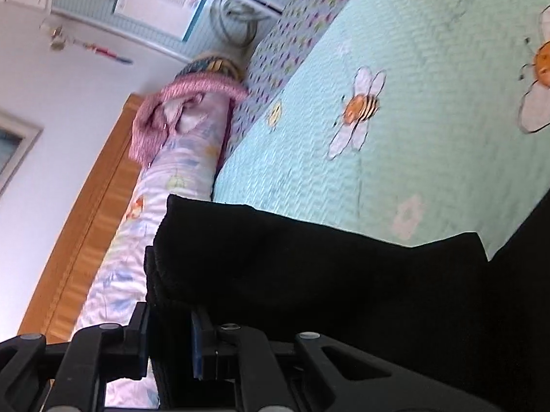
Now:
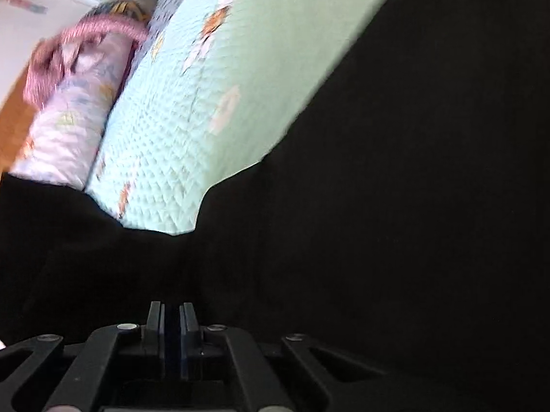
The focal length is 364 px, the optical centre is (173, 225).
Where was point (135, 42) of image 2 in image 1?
[232, 100]
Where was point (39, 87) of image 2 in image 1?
[146, 148]
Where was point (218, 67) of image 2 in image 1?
[384, 165]
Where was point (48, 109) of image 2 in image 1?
[156, 170]
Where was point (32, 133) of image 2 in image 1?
[140, 193]
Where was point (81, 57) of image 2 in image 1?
[185, 117]
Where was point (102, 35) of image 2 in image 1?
[202, 94]
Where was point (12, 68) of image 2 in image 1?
[103, 120]
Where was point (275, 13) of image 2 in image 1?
[444, 123]
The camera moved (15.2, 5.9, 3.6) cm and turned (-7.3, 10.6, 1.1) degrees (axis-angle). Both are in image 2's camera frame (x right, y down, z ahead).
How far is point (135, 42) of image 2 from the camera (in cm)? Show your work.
In image 1: (232, 100)
Lens distortion: too large to triangulate
Estimated depth ≈ 148.1 cm
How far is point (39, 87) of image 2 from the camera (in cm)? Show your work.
In image 1: (146, 148)
Lens distortion: too large to triangulate
Estimated depth ≈ 126.2 cm
